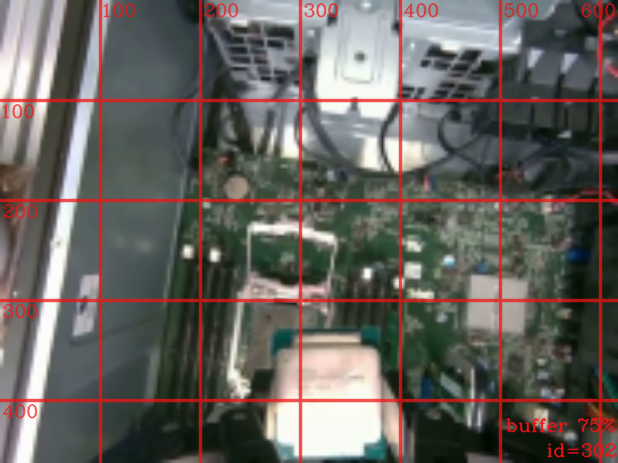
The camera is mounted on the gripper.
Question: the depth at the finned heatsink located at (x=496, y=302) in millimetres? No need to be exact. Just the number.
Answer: 286

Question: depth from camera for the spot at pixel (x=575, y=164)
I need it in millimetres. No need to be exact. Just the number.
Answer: 299

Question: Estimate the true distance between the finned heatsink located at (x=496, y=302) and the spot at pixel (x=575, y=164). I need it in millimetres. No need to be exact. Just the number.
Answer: 127

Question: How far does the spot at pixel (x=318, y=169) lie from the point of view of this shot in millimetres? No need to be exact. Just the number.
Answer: 305

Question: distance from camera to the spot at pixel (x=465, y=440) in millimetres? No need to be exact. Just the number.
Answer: 106

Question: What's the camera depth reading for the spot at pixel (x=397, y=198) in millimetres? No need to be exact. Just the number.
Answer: 302

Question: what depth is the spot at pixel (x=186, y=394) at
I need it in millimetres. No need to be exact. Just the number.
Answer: 295

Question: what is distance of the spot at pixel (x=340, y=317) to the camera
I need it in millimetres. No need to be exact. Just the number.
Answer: 296

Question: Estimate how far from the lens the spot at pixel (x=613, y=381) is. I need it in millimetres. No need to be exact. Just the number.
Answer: 260

